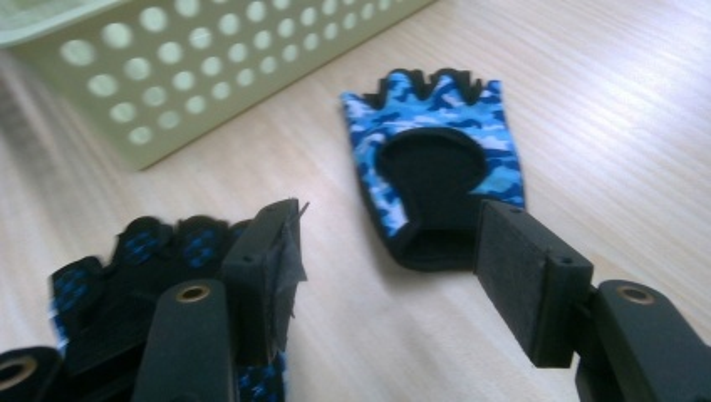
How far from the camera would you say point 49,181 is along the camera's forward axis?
0.19 m

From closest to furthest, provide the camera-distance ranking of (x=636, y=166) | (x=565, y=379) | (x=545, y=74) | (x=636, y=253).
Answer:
1. (x=565, y=379)
2. (x=636, y=253)
3. (x=636, y=166)
4. (x=545, y=74)

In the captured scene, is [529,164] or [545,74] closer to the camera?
[529,164]

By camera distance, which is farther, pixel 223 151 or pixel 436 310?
pixel 223 151

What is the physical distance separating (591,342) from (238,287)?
6.6 cm

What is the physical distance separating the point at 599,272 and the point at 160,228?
0.20 m

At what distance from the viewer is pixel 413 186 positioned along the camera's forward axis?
16.4 cm

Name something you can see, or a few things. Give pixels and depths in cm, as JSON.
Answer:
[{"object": "pale yellow perforated basket", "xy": [210, 59], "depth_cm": 17.1}, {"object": "blue camouflage fingerless glove", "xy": [436, 159], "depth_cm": 17.9}]

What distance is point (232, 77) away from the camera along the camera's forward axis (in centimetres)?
18.7

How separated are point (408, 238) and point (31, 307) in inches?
6.40

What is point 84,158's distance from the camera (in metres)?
0.20

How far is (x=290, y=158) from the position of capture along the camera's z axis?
0.639 ft

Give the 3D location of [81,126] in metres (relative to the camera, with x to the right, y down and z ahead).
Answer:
(-0.157, -0.043, 0.207)

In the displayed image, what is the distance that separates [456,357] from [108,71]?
0.18 meters

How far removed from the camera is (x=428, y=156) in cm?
17.9

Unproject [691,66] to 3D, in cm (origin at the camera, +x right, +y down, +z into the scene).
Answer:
(21.5, -8.6, 23.2)

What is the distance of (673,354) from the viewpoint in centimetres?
5.3

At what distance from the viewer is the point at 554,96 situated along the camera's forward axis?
21.8 cm
